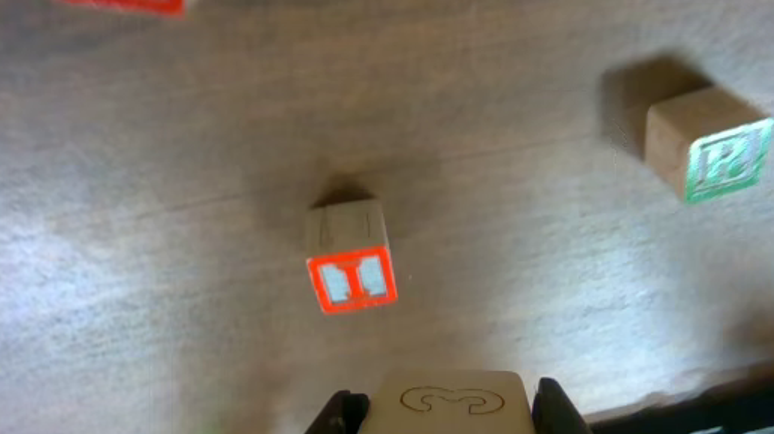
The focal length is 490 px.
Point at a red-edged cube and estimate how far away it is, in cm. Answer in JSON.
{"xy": [349, 253], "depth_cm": 17.7}
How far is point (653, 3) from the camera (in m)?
0.17
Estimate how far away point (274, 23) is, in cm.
15.1
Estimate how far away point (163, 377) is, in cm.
25.0
